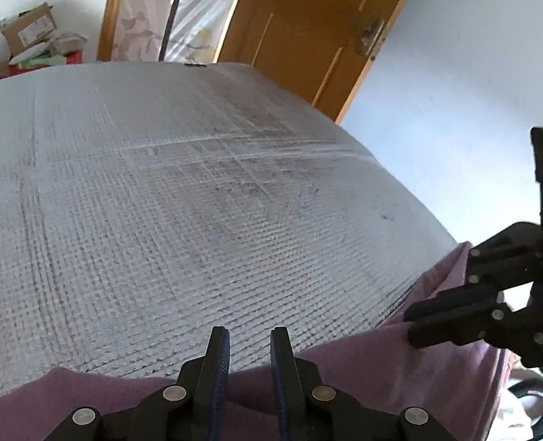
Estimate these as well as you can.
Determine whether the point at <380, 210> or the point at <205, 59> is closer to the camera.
The point at <380, 210>

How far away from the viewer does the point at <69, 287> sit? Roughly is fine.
About 15 centimeters

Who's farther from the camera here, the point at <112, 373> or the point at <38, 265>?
The point at <38, 265>

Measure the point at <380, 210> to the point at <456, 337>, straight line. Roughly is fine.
About 24 centimeters

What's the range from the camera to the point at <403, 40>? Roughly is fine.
About 108 centimeters

